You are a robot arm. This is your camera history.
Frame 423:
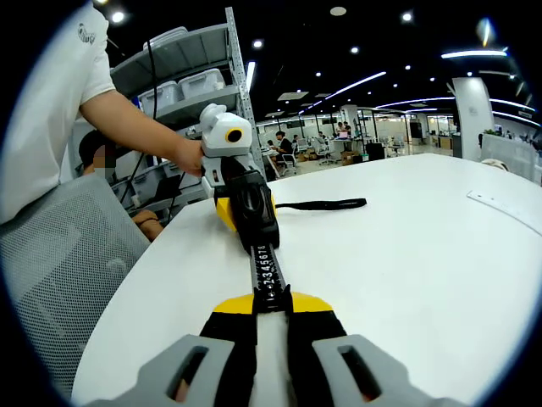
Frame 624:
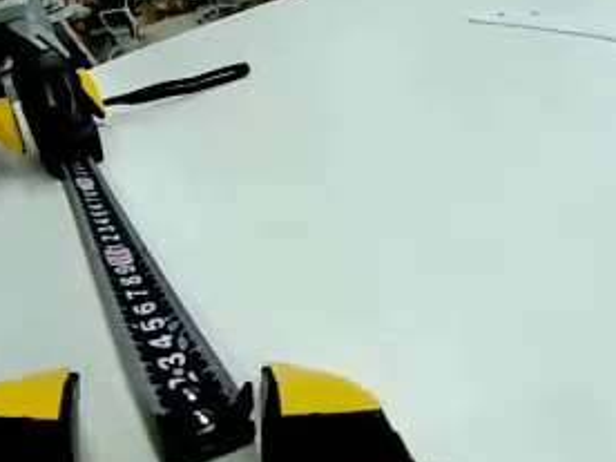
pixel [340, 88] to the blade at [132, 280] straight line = 217 mm
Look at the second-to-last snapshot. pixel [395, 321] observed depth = 78 mm
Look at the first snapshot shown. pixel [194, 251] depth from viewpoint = 229 mm
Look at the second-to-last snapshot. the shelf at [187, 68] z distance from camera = 1084 mm
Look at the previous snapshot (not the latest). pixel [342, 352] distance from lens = 48 mm
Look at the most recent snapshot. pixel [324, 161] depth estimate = 245 mm
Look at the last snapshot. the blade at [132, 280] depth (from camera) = 171 mm
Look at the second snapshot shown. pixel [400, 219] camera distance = 193 mm
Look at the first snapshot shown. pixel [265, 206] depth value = 196 mm
